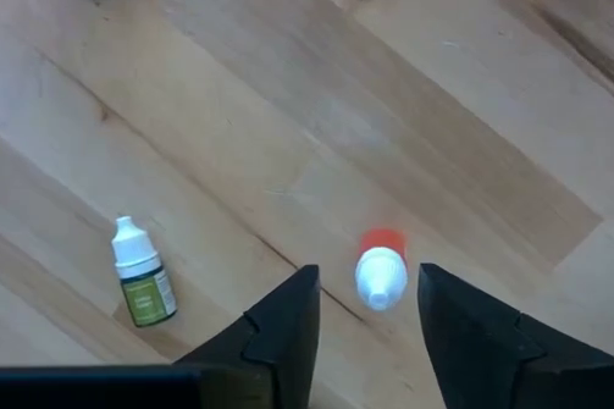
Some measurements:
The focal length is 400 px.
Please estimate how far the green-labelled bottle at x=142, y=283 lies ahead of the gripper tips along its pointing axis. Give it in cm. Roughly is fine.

Approximately 6 cm.

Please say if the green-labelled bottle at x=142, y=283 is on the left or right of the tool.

Left for the green-labelled bottle at x=142, y=283.

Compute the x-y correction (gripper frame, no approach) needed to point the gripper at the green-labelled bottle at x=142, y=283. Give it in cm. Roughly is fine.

It's 10 cm left and 3 cm down in the gripper's frame.

